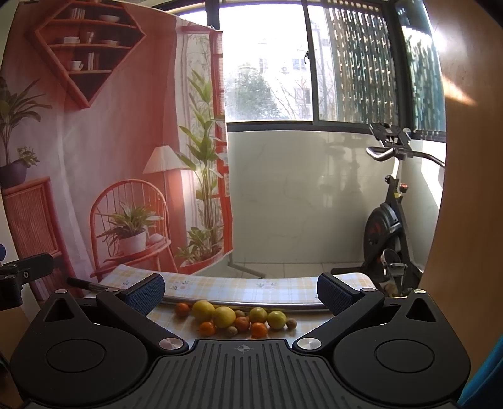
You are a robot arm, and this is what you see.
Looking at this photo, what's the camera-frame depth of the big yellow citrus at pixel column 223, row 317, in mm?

The big yellow citrus at pixel column 223, row 317 sits about 517 millimeters away.

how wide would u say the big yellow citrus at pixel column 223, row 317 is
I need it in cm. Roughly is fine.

Around 5 centimeters, I'd say.

